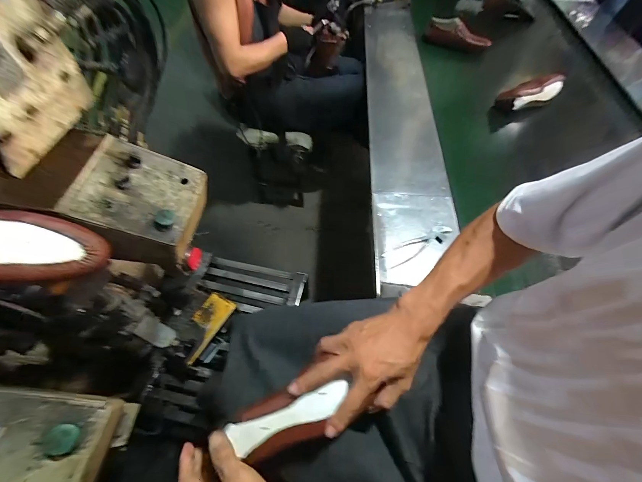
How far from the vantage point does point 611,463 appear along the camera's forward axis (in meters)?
0.200

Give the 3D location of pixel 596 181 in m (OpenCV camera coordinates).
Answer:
(0.269, -0.058, 0.277)

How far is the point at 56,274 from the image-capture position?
332 millimetres

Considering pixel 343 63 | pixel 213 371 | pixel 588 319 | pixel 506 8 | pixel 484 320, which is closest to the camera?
pixel 588 319

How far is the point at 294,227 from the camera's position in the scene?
5.346ft

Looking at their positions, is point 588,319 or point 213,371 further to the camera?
point 213,371

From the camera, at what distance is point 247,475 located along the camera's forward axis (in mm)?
317

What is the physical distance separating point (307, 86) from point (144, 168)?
831 mm

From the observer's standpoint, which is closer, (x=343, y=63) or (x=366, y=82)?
(x=343, y=63)

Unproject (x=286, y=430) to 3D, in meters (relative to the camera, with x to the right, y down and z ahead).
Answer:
(-0.047, 0.253, 0.379)

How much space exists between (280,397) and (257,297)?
76.6cm

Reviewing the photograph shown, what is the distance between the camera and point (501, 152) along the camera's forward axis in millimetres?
1980

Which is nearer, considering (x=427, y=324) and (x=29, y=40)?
(x=427, y=324)

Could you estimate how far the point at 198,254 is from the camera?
91.1cm

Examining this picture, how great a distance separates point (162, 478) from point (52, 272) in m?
1.130

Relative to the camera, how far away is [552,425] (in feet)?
0.809

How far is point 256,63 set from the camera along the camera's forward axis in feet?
3.132

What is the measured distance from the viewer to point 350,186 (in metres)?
1.719

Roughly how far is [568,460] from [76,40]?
0.903 m

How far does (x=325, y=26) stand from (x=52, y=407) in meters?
1.259

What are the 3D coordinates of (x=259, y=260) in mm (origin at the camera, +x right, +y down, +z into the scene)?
(-365, 116, 1677)

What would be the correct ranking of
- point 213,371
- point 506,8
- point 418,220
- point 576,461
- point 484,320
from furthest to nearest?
point 506,8 > point 213,371 > point 418,220 > point 484,320 > point 576,461

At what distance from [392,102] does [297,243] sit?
3.245ft
